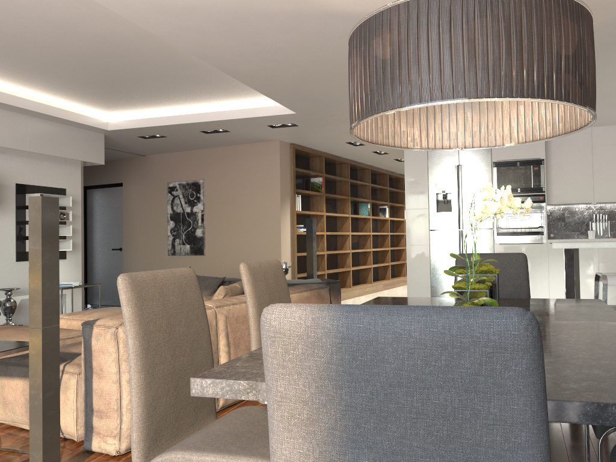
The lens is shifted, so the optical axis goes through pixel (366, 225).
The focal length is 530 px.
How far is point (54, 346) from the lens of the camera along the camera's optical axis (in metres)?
2.37

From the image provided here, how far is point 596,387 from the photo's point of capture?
100 centimetres

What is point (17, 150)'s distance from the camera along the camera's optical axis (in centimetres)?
576

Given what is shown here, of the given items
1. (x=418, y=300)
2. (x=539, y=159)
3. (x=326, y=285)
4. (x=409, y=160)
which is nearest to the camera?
(x=418, y=300)

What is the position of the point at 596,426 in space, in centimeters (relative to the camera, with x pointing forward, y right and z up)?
(179, 78, -68)

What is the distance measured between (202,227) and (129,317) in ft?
22.6

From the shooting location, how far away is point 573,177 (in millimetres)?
7146

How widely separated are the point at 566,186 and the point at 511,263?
4874 mm

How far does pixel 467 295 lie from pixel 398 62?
78 cm

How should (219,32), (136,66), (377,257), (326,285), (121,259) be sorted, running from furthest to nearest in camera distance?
1. (377,257)
2. (121,259)
3. (136,66)
4. (326,285)
5. (219,32)

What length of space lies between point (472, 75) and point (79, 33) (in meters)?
3.84

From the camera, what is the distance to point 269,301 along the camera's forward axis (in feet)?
7.53

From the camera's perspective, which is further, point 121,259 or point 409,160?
point 121,259

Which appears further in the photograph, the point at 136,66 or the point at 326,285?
the point at 136,66

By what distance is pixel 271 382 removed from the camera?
738 millimetres

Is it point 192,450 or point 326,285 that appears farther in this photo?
point 326,285

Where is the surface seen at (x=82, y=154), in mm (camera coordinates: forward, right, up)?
(6580, -3531, 888)

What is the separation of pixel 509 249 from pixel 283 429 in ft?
22.0

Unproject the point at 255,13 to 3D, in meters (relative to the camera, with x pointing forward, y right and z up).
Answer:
(3.36, -0.70, 1.35)

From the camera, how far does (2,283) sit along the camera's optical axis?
5923mm

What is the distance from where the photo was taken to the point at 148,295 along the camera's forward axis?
159 centimetres

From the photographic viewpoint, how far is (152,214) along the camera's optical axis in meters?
8.63

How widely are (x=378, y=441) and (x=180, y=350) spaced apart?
1.14 metres
